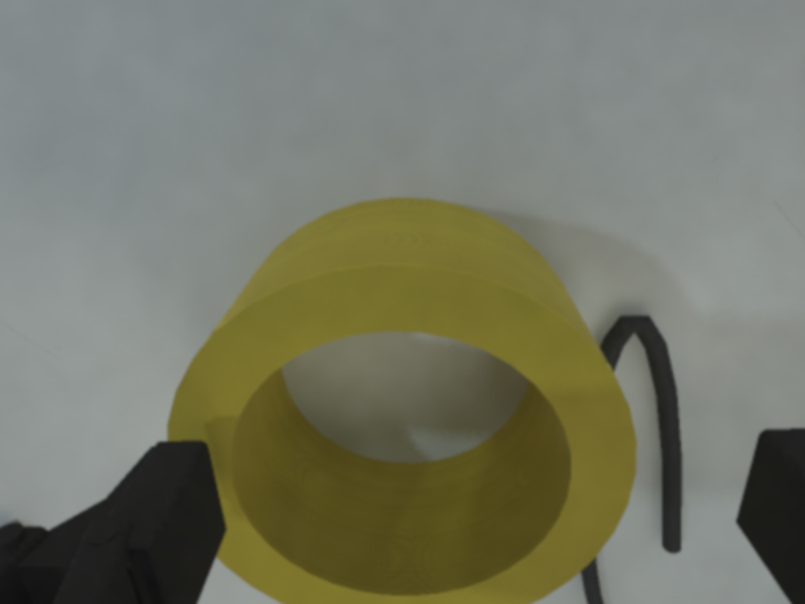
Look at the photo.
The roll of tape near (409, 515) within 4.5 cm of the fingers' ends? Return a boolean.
False
